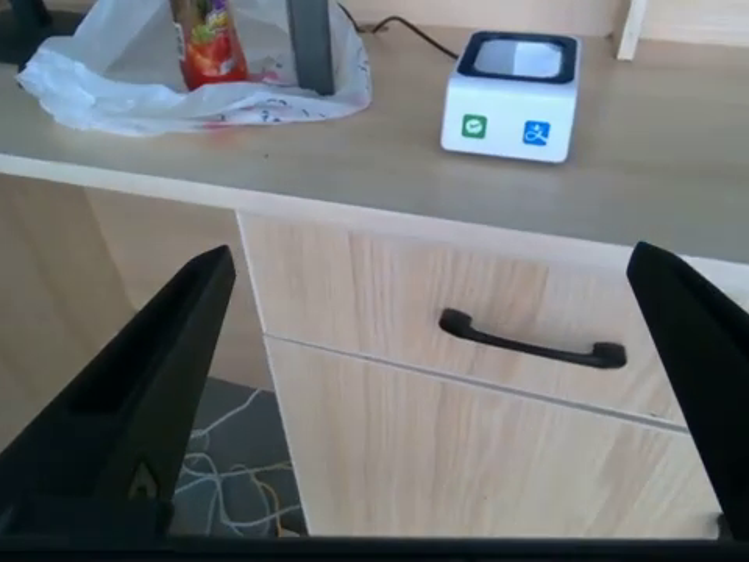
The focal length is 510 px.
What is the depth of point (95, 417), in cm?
7.2
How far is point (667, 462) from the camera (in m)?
0.424
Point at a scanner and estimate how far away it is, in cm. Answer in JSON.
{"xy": [514, 96], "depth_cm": 35.5}
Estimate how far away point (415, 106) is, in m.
0.459
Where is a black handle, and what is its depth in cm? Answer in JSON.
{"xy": [532, 348], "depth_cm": 35.6}
